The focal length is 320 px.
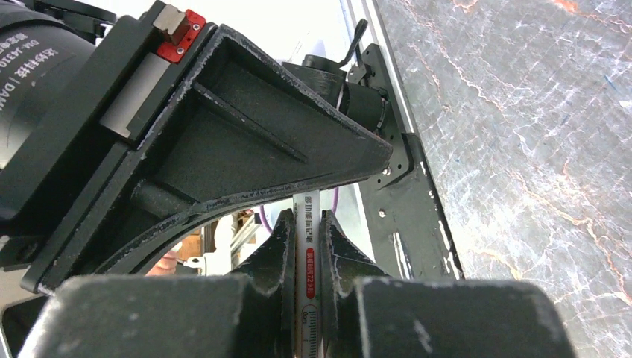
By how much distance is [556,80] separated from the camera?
0.798 feet

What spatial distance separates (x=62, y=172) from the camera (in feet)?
0.296

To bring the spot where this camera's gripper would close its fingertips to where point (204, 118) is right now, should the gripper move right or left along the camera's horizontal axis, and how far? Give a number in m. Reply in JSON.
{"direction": "left", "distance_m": 0.038}

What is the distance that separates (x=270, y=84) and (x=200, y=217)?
0.056 metres

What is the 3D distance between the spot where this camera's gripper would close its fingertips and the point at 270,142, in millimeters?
45

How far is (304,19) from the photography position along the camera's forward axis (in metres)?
0.643

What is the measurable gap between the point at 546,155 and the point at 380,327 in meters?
0.277

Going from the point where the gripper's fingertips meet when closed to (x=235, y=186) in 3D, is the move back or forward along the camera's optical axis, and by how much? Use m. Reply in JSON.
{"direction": "back", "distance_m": 0.035}

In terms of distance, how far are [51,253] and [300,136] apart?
85 mm

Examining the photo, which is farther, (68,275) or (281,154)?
(281,154)

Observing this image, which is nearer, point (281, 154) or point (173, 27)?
point (173, 27)

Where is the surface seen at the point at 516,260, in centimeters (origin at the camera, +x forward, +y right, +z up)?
(26.0, 16.4, -6.5)

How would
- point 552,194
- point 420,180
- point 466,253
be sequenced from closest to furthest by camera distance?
1. point 552,194
2. point 466,253
3. point 420,180

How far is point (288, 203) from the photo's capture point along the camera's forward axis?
0.670 m

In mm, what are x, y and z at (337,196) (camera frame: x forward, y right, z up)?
(500, 37, -25)

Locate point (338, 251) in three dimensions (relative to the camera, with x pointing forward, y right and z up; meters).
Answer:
(0.094, 0.007, -0.021)

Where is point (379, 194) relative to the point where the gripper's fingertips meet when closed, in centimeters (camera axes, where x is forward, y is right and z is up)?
(26.2, 8.5, -0.1)

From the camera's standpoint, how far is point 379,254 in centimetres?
40.4

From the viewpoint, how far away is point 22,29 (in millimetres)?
106

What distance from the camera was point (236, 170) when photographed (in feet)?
0.379

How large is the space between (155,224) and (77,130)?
0.114 ft

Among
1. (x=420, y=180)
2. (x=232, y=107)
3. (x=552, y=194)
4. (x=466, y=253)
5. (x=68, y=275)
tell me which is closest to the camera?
(x=68, y=275)

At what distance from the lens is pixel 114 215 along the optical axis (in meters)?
0.097

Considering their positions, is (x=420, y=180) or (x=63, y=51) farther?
(x=420, y=180)

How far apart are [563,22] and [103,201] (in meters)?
0.317

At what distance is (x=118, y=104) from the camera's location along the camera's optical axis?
0.318 feet
